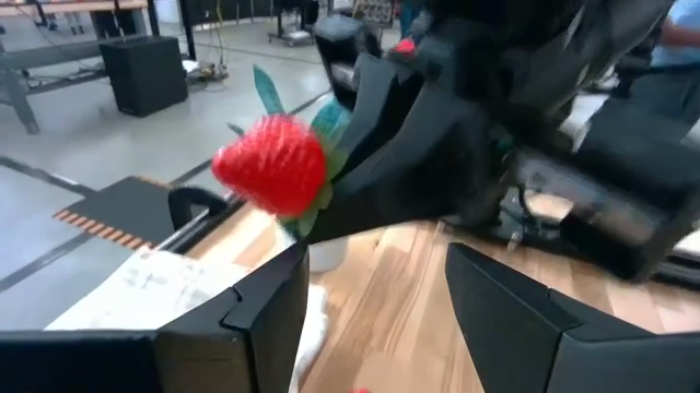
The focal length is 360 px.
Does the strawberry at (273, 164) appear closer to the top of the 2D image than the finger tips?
yes

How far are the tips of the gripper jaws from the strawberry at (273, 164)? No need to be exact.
45mm

